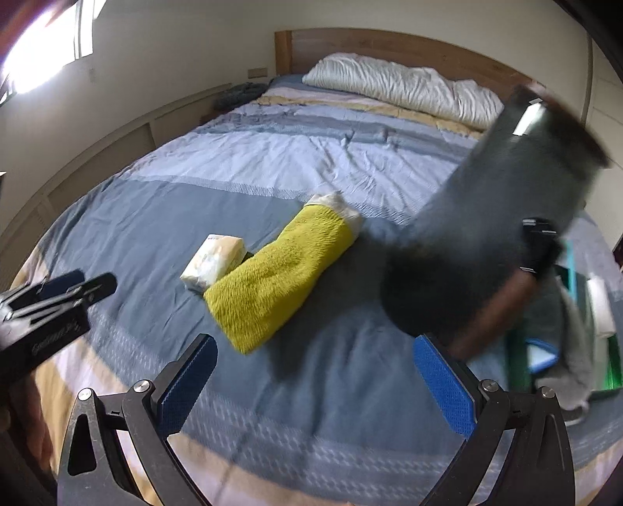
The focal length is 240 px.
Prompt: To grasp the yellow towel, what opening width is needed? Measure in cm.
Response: 6.2

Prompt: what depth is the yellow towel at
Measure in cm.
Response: 19.1

